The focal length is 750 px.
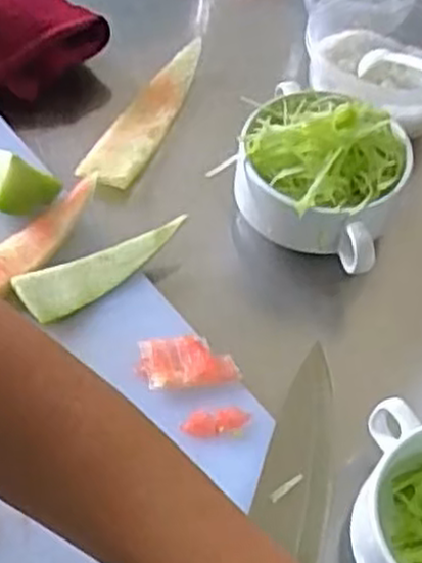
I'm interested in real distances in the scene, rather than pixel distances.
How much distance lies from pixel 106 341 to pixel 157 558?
0.185 m

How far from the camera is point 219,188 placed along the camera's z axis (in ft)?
1.742

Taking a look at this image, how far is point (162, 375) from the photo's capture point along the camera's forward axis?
42.0cm

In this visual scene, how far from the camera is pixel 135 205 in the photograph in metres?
0.526

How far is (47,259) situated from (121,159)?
9.7 centimetres

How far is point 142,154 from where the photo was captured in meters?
0.539

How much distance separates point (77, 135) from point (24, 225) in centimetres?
13.1

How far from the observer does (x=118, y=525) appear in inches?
10.56

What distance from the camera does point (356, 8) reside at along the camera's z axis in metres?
0.594

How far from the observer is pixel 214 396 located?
41.6 centimetres

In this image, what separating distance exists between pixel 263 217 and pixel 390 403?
0.152 metres

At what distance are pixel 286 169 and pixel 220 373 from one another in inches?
5.22

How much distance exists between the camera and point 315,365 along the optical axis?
0.435 metres

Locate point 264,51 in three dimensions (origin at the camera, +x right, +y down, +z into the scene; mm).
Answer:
(36, -161, 598)

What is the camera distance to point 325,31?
60.2cm

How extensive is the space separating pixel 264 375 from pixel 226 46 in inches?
10.60

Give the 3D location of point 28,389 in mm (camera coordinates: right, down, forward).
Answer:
(-69, 40, 276)

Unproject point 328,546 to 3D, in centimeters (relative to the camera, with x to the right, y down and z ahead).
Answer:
(6.4, 14.2, 39.3)
